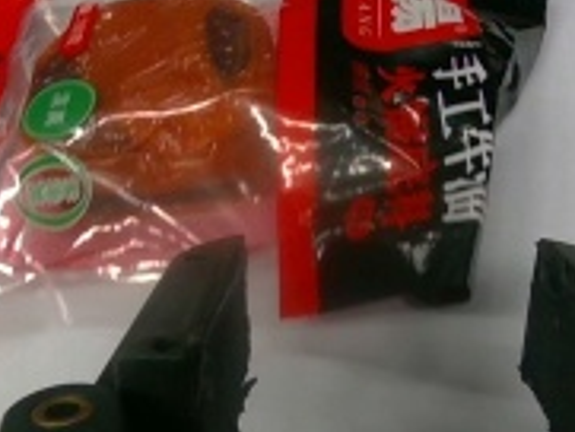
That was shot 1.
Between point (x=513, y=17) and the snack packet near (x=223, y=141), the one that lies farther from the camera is point (x=513, y=17).
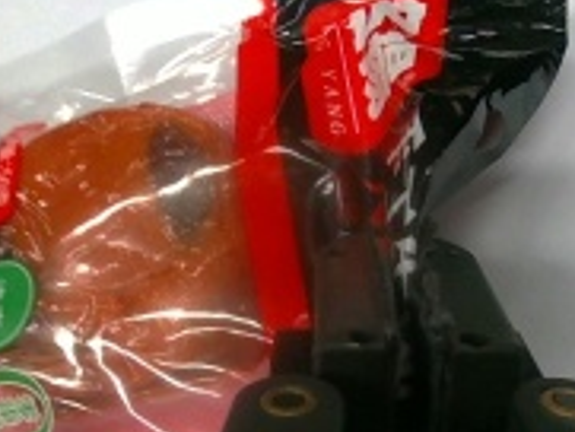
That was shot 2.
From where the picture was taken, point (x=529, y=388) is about 0.072 metres away.
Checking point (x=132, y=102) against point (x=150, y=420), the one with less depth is point (x=150, y=420).
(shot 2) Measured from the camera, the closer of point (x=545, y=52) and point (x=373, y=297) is point (x=373, y=297).
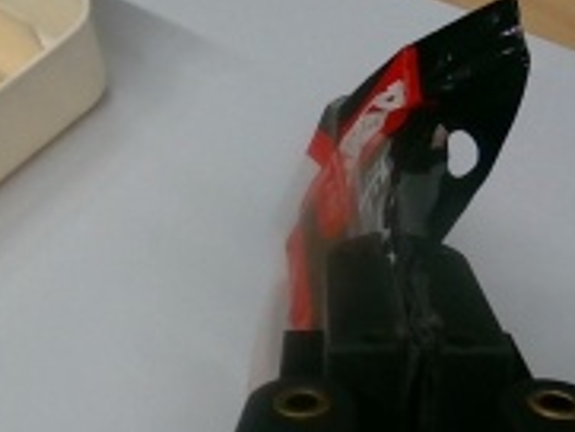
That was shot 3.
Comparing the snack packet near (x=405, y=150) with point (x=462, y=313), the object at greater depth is the snack packet near (x=405, y=150).
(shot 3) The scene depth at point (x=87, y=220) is 0.316 metres.
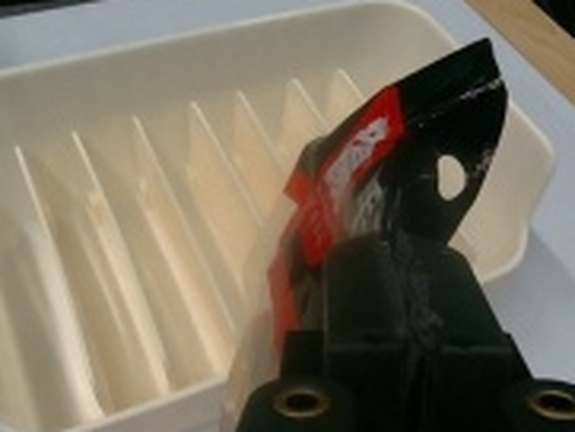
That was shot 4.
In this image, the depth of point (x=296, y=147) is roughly 0.355 metres.
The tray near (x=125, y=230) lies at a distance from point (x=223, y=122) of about 0.072 metres.
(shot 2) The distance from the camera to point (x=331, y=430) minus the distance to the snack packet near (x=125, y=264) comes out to -0.057 metres.
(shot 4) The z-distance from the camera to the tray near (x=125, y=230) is 0.345 metres.
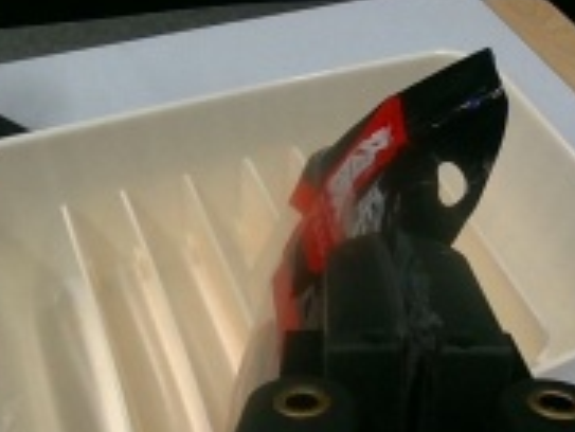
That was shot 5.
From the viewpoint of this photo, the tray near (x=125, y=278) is 0.326 metres away.
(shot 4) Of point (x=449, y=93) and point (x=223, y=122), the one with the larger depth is point (x=223, y=122).
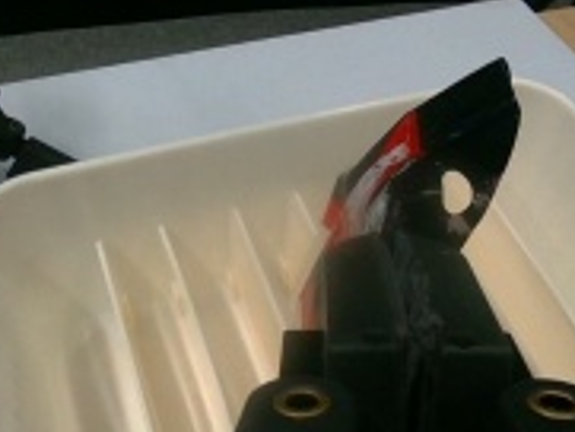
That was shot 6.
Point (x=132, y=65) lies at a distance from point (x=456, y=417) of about 0.390 metres.
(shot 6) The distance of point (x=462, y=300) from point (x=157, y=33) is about 1.290 metres.
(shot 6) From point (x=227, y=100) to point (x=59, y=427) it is 0.219 metres.
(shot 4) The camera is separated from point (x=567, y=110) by 0.443 metres.
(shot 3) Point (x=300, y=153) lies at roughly 0.327 metres from the camera.
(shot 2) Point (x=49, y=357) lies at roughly 0.122 metres from the camera.
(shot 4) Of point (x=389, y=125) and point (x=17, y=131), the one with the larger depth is point (x=17, y=131).
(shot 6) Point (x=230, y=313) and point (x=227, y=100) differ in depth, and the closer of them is point (x=230, y=313).
